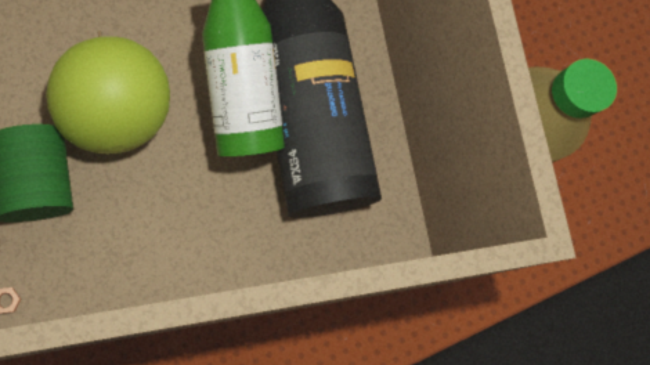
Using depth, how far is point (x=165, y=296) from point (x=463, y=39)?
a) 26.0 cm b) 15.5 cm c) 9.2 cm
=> a
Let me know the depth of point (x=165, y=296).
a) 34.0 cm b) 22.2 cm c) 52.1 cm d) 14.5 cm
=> c
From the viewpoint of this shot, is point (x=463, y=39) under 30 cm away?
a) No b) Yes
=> a
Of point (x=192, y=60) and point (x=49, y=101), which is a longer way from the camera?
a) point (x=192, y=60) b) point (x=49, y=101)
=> a
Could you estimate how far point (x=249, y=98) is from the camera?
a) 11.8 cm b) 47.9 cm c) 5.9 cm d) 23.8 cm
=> b
